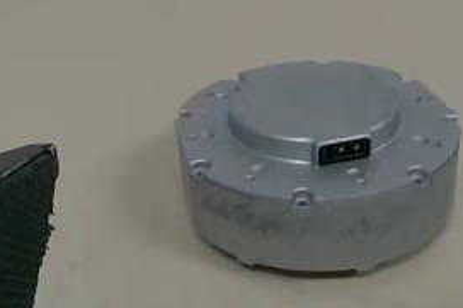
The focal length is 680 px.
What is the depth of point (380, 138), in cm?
19.9
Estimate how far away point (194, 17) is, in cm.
39.1
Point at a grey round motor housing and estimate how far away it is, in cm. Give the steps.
Location: (317, 162)
Edge pixels: (182, 166), (455, 166)
Span in the image = 455 - 182 = 273 px
Physical span ~ 7.9 cm
Depth = focal length * physical span / span in the image = 680 * 7.9 / 273 = 19.7 cm
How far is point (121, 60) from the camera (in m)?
0.35
